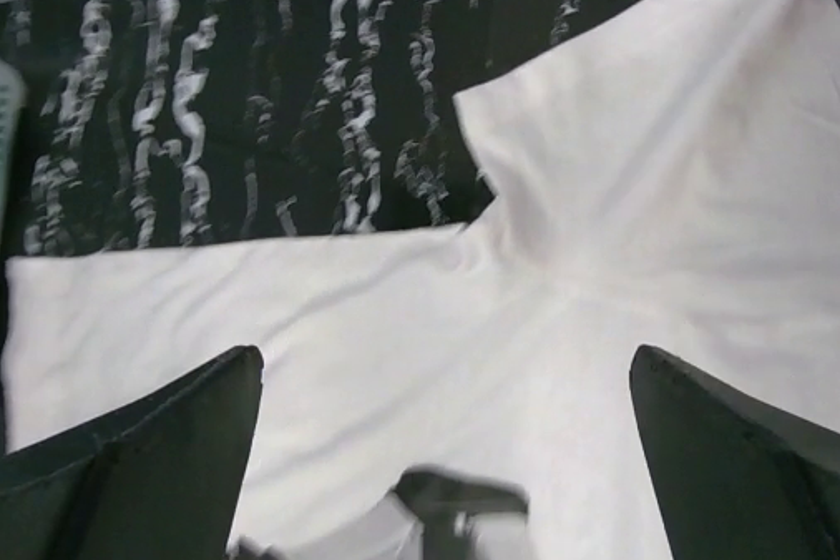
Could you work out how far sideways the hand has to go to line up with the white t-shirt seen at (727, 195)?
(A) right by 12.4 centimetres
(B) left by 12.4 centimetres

A

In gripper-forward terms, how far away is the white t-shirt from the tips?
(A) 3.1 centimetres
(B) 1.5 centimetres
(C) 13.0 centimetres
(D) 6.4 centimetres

C

